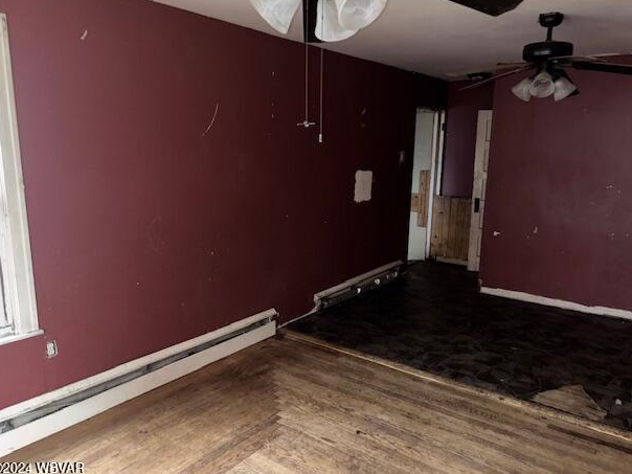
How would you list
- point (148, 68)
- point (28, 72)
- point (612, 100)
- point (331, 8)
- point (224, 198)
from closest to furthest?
point (331, 8)
point (28, 72)
point (148, 68)
point (224, 198)
point (612, 100)

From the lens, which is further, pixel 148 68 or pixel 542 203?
pixel 542 203

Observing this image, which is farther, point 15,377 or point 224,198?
point 224,198

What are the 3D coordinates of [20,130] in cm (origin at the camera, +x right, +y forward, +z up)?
(-146, 243, 53)

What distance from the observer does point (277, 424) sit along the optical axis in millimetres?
2823

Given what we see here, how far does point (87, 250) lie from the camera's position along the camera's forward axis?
9.16 feet

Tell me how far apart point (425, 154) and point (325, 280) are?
281 cm

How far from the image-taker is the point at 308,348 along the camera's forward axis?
384 cm

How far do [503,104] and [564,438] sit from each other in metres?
3.39

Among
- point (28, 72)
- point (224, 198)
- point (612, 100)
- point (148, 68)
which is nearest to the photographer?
point (28, 72)

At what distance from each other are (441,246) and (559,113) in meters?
2.53

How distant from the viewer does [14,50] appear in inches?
93.5

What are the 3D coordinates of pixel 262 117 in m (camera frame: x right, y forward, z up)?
(-0.41, 3.76, 0.91)

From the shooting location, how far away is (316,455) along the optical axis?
8.36 feet

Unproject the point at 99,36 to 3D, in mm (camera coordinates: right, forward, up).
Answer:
(-1184, 2700, 1101)

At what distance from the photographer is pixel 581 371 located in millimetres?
3479

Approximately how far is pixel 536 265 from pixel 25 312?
177 inches

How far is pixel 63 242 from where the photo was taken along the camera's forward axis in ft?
8.77

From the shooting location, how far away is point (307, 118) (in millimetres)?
4206

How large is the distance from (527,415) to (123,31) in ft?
10.7

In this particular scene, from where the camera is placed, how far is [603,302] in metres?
4.69

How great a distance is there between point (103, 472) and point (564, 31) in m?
3.99

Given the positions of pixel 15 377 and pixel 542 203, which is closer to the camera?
pixel 15 377
